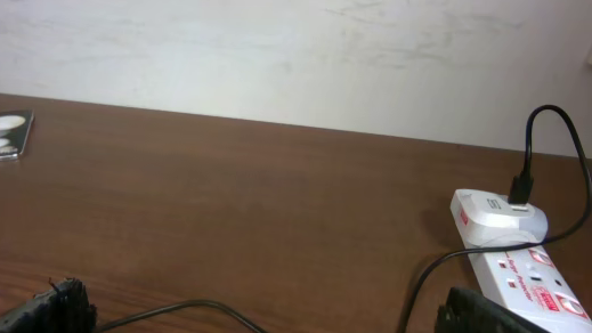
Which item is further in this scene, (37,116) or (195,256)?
(37,116)

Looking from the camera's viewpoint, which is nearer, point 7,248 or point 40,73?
point 7,248

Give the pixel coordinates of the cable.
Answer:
(240, 317)

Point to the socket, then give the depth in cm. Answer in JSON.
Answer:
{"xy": [529, 284], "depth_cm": 31.4}

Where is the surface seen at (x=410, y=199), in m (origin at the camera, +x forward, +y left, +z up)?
(0.461, -0.138, -0.040)

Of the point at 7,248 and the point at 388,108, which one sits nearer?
the point at 7,248

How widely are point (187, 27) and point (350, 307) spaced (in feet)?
1.561

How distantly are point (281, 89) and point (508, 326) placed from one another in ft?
1.825

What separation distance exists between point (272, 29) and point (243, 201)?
0.283 m

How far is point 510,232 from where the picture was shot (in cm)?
33.9

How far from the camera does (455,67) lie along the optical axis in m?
0.561

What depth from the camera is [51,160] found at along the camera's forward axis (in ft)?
1.533

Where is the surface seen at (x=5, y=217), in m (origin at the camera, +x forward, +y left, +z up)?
(0.363, 0.304, -0.053)

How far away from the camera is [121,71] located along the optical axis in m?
0.615

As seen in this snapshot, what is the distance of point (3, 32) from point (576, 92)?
92.3 cm

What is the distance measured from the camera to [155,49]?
23.32 inches

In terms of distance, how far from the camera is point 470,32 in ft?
1.759

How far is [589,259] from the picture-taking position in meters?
0.392

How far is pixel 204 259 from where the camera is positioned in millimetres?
339
